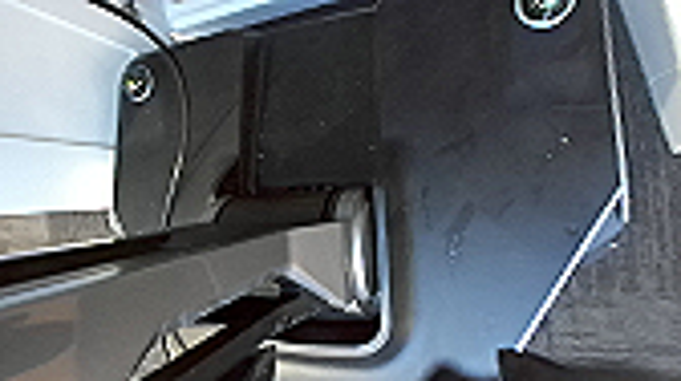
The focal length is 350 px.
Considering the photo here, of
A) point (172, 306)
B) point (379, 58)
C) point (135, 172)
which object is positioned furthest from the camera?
point (135, 172)

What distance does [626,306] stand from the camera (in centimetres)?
56.5

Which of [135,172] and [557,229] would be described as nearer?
[557,229]

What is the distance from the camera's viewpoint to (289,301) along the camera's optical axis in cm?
26.7

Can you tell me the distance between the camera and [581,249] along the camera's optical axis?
336 mm

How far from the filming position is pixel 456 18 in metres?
0.40

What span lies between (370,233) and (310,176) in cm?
14.0

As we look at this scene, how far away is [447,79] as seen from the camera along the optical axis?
0.40m

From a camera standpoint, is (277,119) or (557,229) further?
(277,119)

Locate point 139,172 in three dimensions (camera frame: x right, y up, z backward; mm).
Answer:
(-289, 32, -534)

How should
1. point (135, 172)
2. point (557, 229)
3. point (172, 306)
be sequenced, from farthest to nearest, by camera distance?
point (135, 172) > point (557, 229) > point (172, 306)

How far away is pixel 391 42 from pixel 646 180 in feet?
1.54

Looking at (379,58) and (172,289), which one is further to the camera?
(379,58)

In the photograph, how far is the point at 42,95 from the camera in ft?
1.75

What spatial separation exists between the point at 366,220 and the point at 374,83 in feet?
0.66

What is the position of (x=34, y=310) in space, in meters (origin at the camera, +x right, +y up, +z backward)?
(-0.089, -0.035, -0.105)

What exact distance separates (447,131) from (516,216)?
0.11 metres

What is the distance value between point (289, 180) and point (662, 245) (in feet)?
1.91

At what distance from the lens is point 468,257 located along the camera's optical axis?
0.37m

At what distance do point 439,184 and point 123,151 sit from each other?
0.47m

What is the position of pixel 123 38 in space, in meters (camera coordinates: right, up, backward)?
(-0.385, 0.288, -0.654)

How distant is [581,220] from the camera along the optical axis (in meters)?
0.34

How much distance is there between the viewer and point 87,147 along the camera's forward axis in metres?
0.58
